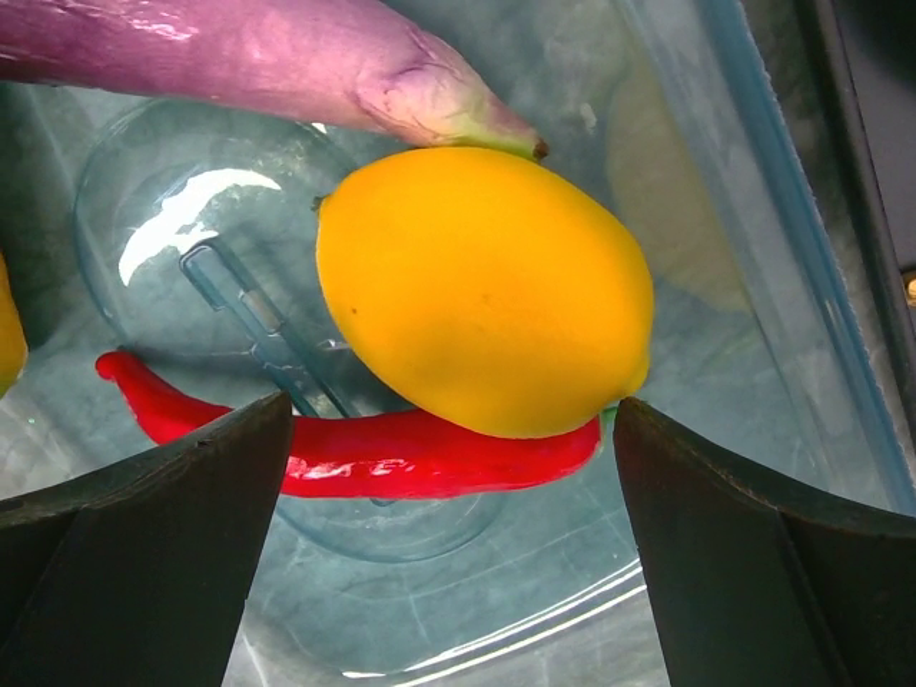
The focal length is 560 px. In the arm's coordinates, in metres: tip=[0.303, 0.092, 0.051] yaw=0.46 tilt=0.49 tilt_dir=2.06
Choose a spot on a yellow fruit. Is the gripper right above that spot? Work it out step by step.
Yellow fruit: pixel (484, 286)
Going straight down, the gripper lands at: (449, 410)
Gap right in the picture ≈ 0.009 m
Gap up in the picture ≈ 0.039 m
Picture right, in the arm's axes = (cos(yaw), sin(yaw)) = (cos(0.46), sin(0.46)) = (0.896, 0.444)
Picture up, in the arm's axes = (-sin(yaw), cos(yaw)) = (-0.444, 0.896)
Move = gap right × picture right + gap up × picture up = 0.009 × (0.896, 0.444) + 0.039 × (-0.444, 0.896) = (-0.009, 0.039) m
Target = tip + move = (0.303, 0.092) + (-0.009, 0.039) = (0.294, 0.131) m
Length of the move = √((-0.009)² + 0.039²) = 0.040 m
Lined up (within 0.02 m)? 0.040 ≥ 0.02, so no
